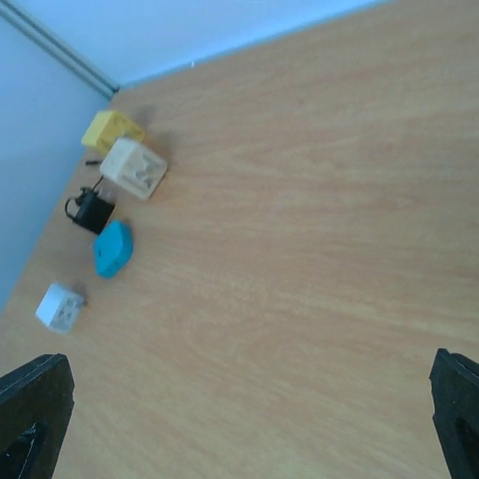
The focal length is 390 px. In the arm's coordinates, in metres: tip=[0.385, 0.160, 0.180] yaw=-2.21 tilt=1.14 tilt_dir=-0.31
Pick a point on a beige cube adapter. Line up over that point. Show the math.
Beige cube adapter: at (129, 165)
Where the gripper would land: (436, 440)
Error right in the image ≈ -0.263 m
Error up in the image ≈ 0.308 m
Image right, in the arm's axes = (cos(yaw), sin(yaw)) = (cos(-2.21), sin(-2.21)) = (-0.597, -0.803)
Image up, in the arm's axes = (-sin(yaw), cos(yaw)) = (0.803, -0.597)
Move = error right * image right + error up * image up = -0.263 * (-0.597, -0.803) + 0.308 * (0.803, -0.597) = (0.404, 0.027) m
New position = tip + move = (0.385, 0.160) + (0.404, 0.027) = (0.789, 0.187) m
Length of the move = sqrt(0.404^2 + 0.027^2) = 0.405 m
Lined up before moving (within 0.02 m)? 0.405 >= 0.02, so no
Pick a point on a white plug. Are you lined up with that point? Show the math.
White plug: at (58, 309)
Where the gripper would land: (436, 440)
Error right in the image ≈ -0.394 m
Error up in the image ≈ 0.164 m
Image right, in the arm's axes = (cos(yaw), sin(yaw)) = (cos(-2.21), sin(-2.21)) = (-0.597, -0.803)
Image up, in the arm's axes = (-sin(yaw), cos(yaw)) = (0.803, -0.597)
Move = error right * image right + error up * image up = -0.394 * (-0.597, -0.803) + 0.164 * (0.803, -0.597) = (0.367, 0.218) m
New position = tip + move = (0.385, 0.160) + (0.367, 0.218) = (0.752, 0.378) m
Length of the move = sqrt(0.367^2 + 0.218^2) = 0.427 m
Lined up (within 0.02 m)? 0.427 >= 0.02, so no
